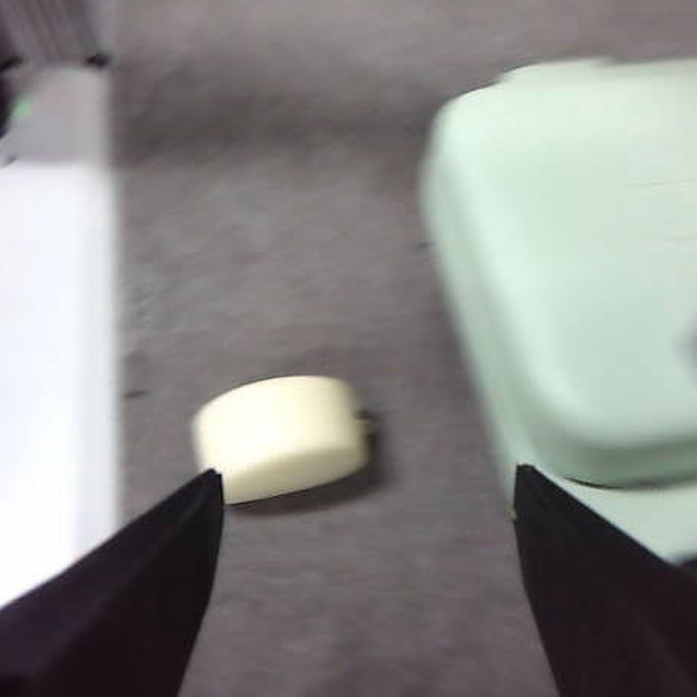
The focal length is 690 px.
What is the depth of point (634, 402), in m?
0.21
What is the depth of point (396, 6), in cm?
45.4
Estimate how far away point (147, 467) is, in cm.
28.4
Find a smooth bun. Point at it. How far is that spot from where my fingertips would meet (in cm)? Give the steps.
Where the fingertips would meet: pixel (373, 491), depth ≈ 12.3 cm
Smooth bun: pixel (282, 436), depth ≈ 25.1 cm
Forward = object depth − fingertip depth = 25.1 − 12.3 = 12.8 cm
Right of the fingertips ≈ -3.2 cm
Down from the fingertips ≈ 1.1 cm
Total distance = √(forward² + right² + down²) = √(12.8² + (-3.2)² + 1.1²) = 13.2 cm
